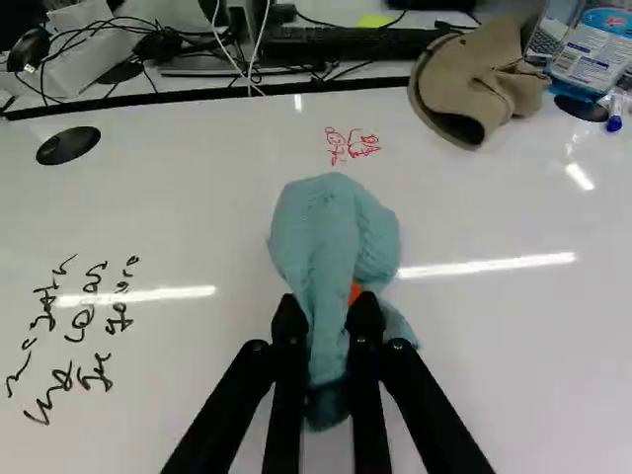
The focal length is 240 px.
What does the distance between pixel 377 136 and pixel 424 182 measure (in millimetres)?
104

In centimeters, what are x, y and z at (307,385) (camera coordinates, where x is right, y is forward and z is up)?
(-0.8, 11.4, -6.8)

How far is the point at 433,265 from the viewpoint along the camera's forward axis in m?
0.229

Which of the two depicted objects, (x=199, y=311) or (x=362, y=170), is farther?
(x=362, y=170)

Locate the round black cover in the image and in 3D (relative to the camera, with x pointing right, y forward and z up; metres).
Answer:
(68, 144), at (-0.364, 0.323, 0.143)

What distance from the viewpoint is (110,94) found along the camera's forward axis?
39.2 centimetres

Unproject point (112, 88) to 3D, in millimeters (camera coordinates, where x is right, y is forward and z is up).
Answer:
(-366, 393, 270)

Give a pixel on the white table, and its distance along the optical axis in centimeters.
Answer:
(504, 364), 18.1 centimeters

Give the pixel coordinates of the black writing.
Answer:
(83,318)

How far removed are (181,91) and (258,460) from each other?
0.519 meters

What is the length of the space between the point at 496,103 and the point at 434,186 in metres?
0.176

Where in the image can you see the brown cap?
[470, 83]

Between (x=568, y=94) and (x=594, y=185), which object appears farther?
(x=568, y=94)

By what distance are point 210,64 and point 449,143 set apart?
441 millimetres

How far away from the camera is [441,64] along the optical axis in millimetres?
417

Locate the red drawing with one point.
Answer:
(352, 144)

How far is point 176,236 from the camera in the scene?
9.58 inches

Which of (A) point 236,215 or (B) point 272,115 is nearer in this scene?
(A) point 236,215

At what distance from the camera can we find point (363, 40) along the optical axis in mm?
439

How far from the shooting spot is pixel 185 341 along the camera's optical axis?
0.189 m

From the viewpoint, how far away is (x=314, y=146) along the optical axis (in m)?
0.328

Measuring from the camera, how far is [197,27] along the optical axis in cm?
49.1
